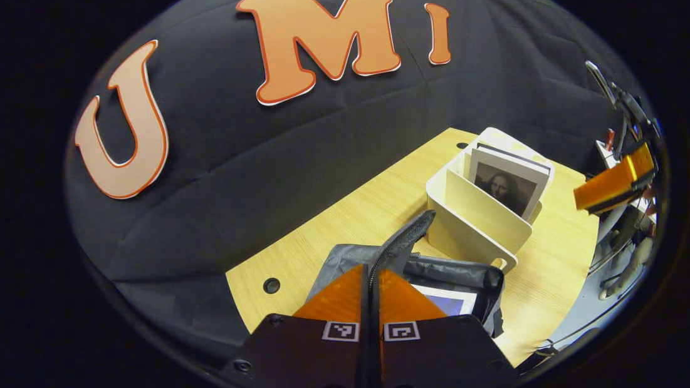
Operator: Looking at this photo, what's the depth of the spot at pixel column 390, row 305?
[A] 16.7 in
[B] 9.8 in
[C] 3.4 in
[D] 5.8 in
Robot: [C]
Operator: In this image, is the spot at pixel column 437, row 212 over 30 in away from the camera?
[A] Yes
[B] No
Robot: [B]
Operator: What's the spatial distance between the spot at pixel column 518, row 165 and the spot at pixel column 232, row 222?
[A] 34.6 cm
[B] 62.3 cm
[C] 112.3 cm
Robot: [B]
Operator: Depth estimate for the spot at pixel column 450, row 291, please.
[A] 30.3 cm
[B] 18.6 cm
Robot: [A]
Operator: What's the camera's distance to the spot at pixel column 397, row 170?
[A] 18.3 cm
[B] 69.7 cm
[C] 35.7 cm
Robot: [B]
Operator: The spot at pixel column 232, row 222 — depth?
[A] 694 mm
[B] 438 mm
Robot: [B]
